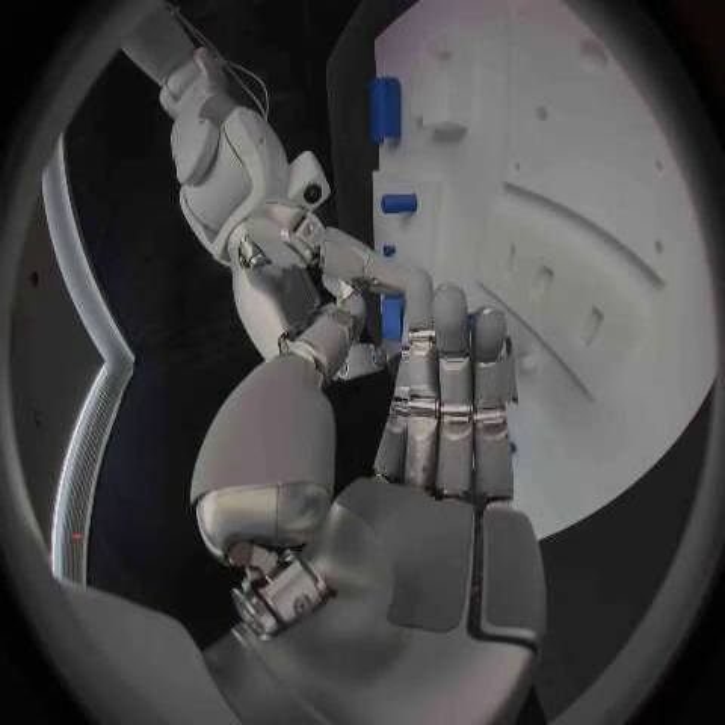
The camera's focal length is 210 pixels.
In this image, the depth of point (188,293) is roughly 109.0 centimetres.
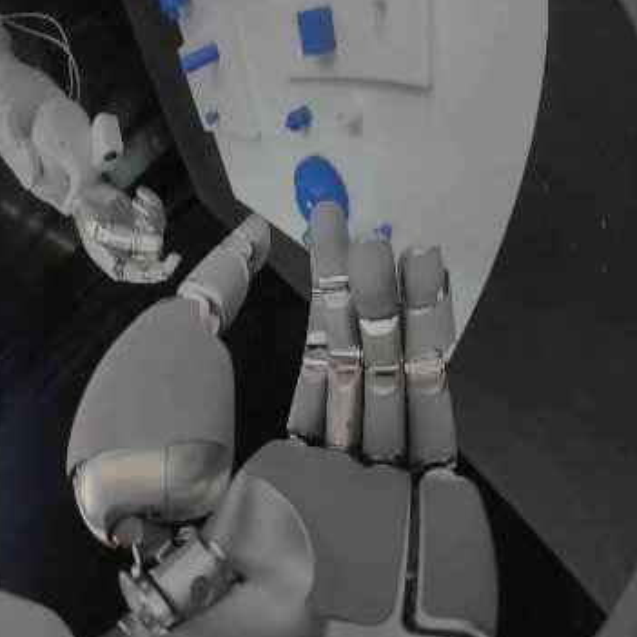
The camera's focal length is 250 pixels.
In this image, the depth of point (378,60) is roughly 10.2 centimetres.
